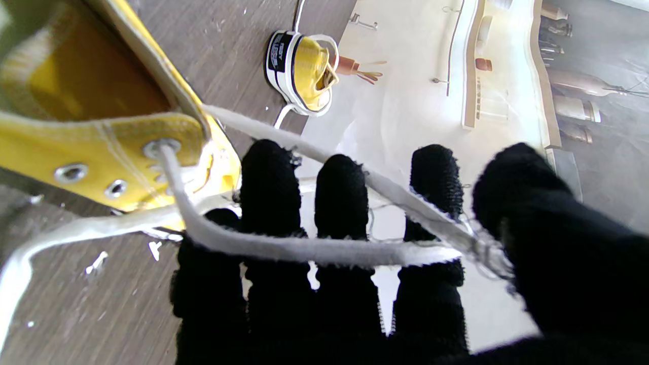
Measured from the camera, the spot at pixel (343, 103) is 59 cm away.
Measured in 3D, the distance from the spot at pixel (405, 125) to the spot at pixel (141, 20) is 52 cm.
The camera depth at the spot at pixel (334, 138) is 56 cm.
The spot at pixel (364, 100) is farther from the camera than the spot at pixel (141, 20) by 46 cm.
A string stretched from the spot at pixel (343, 103) to the spot at pixel (364, 100) would measure 5 cm.
The 3D distance between the spot at pixel (410, 86) and the spot at pixel (334, 138) comes to 22 cm.
Seen from the camera, the spot at pixel (410, 86) lies at a depth of 62 cm.
The estimated depth of the spot at pixel (405, 125) from the camera is 58 cm.
